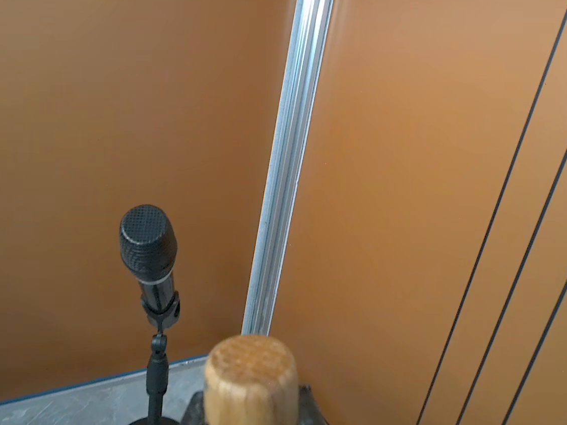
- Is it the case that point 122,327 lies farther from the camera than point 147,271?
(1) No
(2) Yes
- 2
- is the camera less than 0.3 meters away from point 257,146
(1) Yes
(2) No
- 2
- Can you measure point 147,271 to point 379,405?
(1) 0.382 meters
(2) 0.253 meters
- 1
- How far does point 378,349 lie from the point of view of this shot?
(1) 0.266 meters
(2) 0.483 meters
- 2
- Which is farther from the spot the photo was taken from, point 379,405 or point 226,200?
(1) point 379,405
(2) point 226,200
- 2
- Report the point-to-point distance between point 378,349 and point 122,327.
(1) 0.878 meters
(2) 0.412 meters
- 2
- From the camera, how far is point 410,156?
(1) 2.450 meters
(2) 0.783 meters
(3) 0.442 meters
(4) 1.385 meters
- 3
